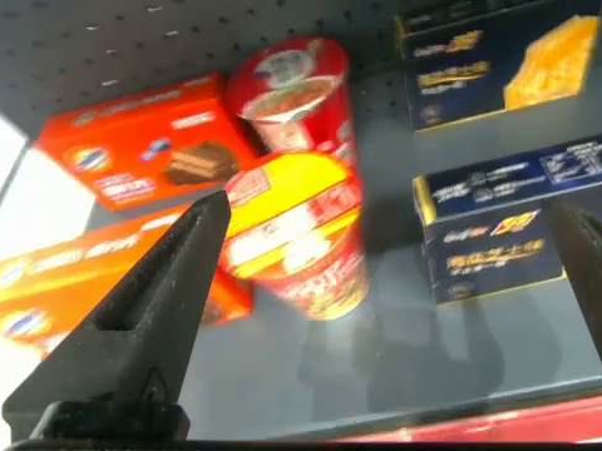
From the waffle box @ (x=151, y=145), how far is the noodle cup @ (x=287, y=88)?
about 15.0 centimetres
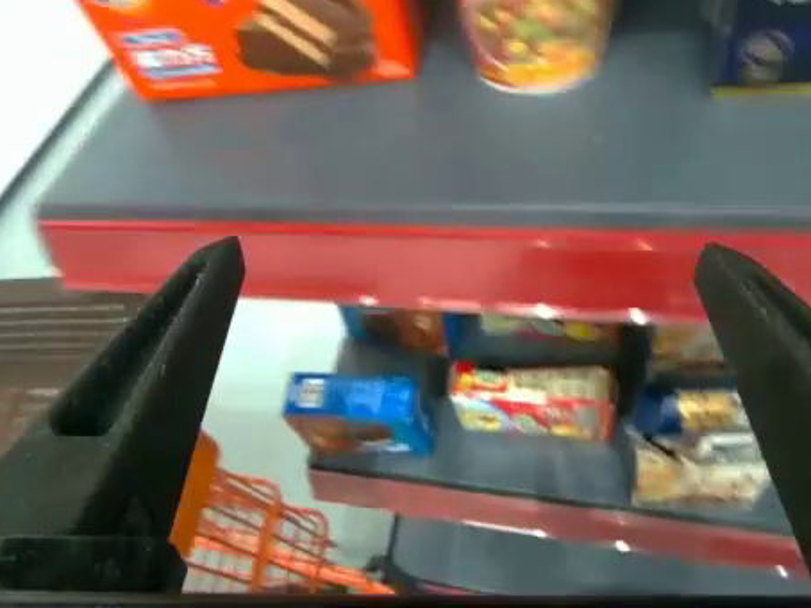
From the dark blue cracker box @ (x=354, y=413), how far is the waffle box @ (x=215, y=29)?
about 37.9 centimetres
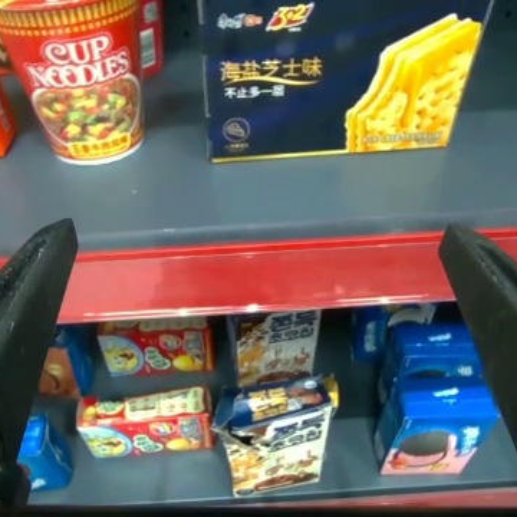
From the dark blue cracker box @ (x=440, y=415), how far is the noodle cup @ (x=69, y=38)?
about 48.9 centimetres
